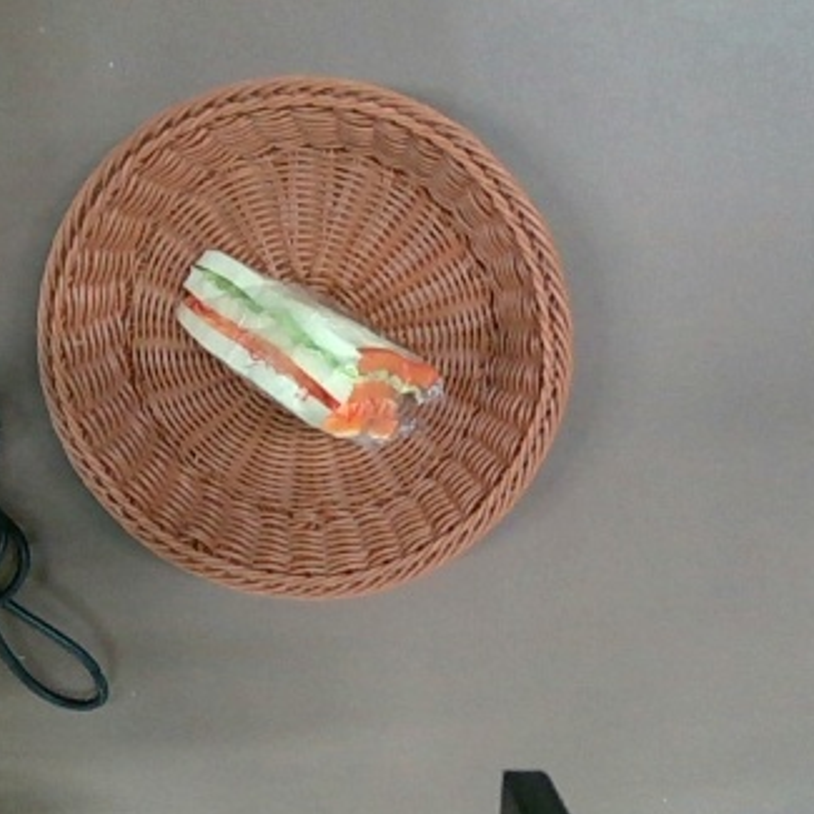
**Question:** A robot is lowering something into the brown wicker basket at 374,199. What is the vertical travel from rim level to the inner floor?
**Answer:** 4.1cm

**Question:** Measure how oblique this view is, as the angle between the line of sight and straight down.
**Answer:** 15 deg

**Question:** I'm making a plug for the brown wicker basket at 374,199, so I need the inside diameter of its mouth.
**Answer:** 27.3cm

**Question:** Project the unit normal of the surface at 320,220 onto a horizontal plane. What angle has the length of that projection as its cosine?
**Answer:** 86 deg

